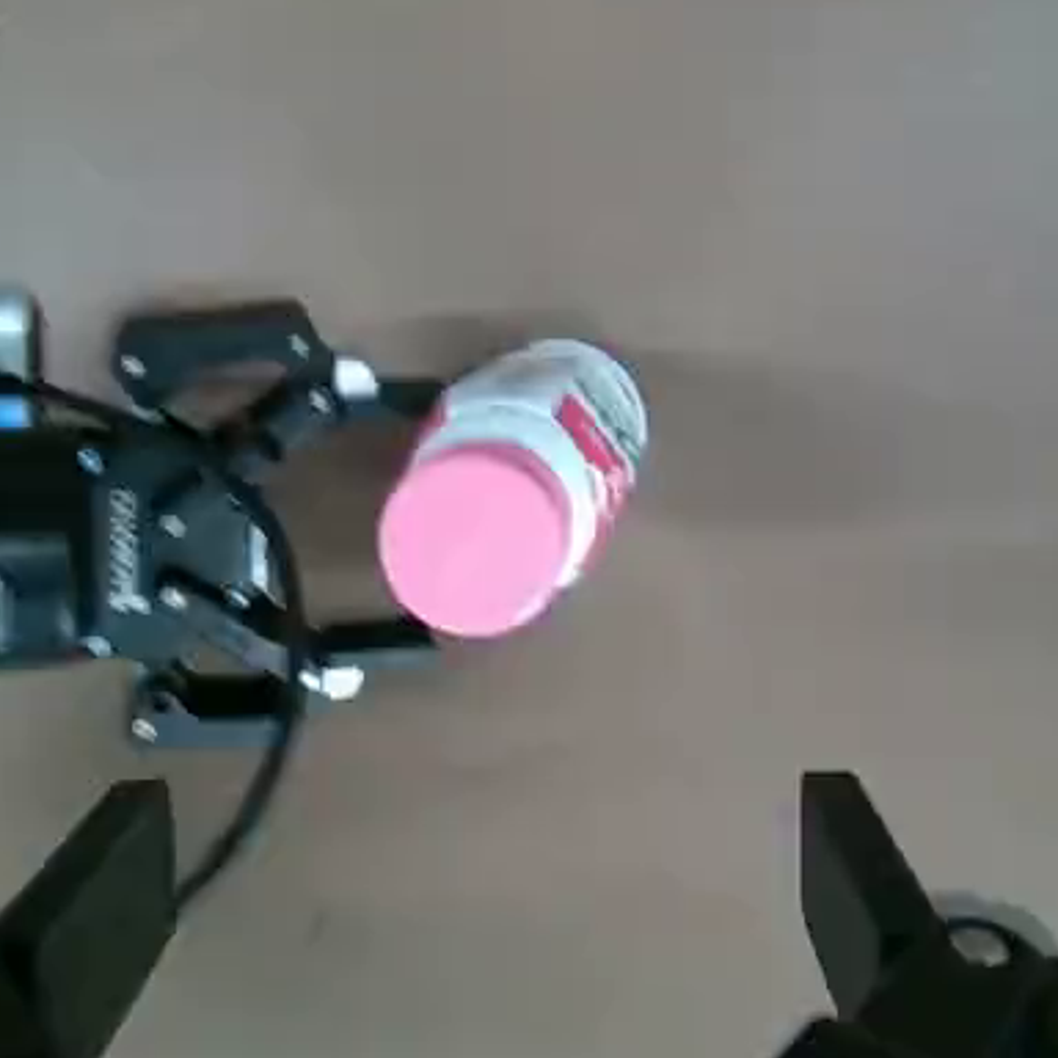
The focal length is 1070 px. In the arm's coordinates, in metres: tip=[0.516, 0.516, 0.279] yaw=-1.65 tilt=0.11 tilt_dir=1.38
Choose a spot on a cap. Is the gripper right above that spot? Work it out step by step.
Cap: at (472, 538)
Going straight down, the gripper lands at: (612, 479)
Gap right in the image ≈ -0.016 m
Gap up in the image ≈ 0.022 m (as if seen from straight overhead; perspective puts the point's pixel below the landing spot)
Image right, in the arm's axes = (cos(yaw), sin(yaw)) = (cos(-1.65), sin(-1.65)) = (-0.079, -0.997)
Image up, in the arm's axes = (-sin(yaw), cos(yaw)) = (0.997, -0.079)
Move = gap right · image right + gap up · image up = -0.016 · (-0.079, -0.997) + 0.022 · (0.997, -0.079) = (0.023, 0.014) m
Target = tip + move = (0.516, 0.516) + (0.023, 0.014) = (0.539, 0.530) m
Length of the move = √(0.023² + 0.014²) = 0.027 m
Lined up (within 0.02 m)? 0.027 ≥ 0.02, so no
